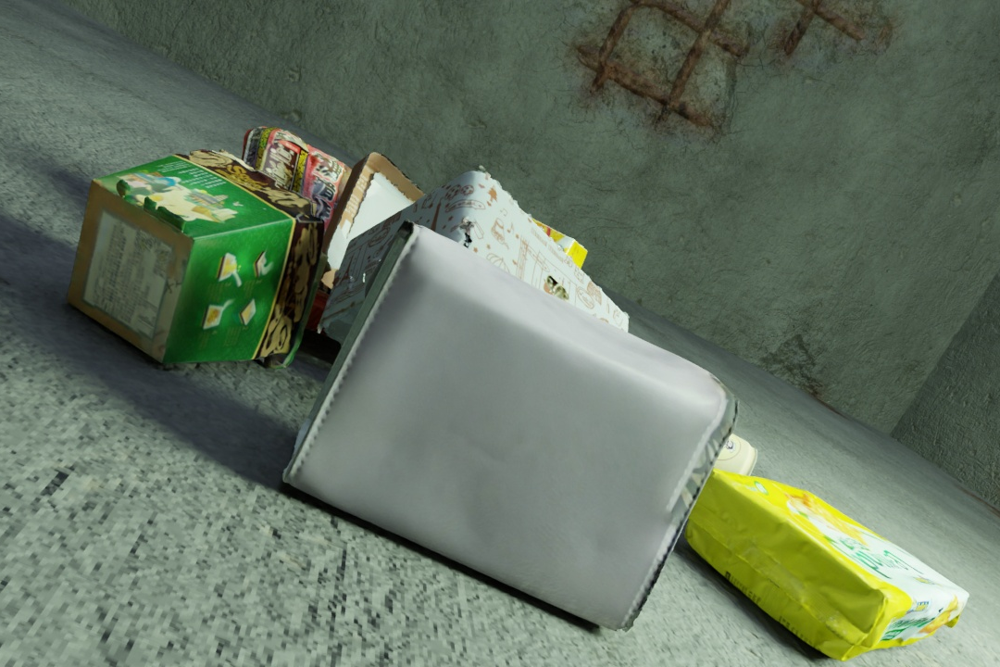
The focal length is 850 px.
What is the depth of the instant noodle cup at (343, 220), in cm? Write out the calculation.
Edge pixels: (419, 188), (308, 328)
True span ≈ 14.6 cm
Span in pixels = √((419 − 308)² + (328 − 188)²) = 179 px
Depth = focal length × true span / span in pixels = 850 × 14.6 / 179 = 69.3 cm
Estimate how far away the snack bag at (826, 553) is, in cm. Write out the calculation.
Edge pixels: (708, 478), (953, 626)
True span ≈ 22.5 cm
Span in pixels = √((953 − 708)² + (626 − 478)²) = 286 px
Depth = focal length × true span / span in pixels = 850 × 22.5 / 286 = 66.9 cm
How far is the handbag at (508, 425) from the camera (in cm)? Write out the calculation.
Edge pixels: (341, 348), (686, 520)
True span ≈ 20.4 cm
Span in pixels = √((686 − 341)² + (520 − 348)²) = 385 px
Depth = focal length × true span / span in pixels = 850 × 20.4 / 385 = 45.0 cm
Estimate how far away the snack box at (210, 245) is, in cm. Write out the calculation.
Edge pixels: (75, 258), (320, 258)
True span ≈ 14.8 cm
Span in pixels = 320 − 75 = 245 px
Depth = focal length × true span / span in pixels = 850 × 14.8 / 245 = 51.3 cm
